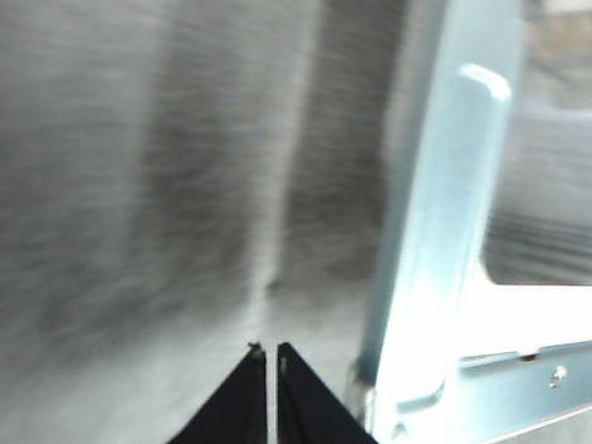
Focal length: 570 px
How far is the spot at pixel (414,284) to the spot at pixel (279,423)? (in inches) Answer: 1.6
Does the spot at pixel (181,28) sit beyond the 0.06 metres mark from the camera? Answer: yes
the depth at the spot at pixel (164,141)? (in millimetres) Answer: 125
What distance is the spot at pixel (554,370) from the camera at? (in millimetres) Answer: 172
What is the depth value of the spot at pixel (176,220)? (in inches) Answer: 5.1
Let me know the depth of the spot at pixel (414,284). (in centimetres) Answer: 11.9
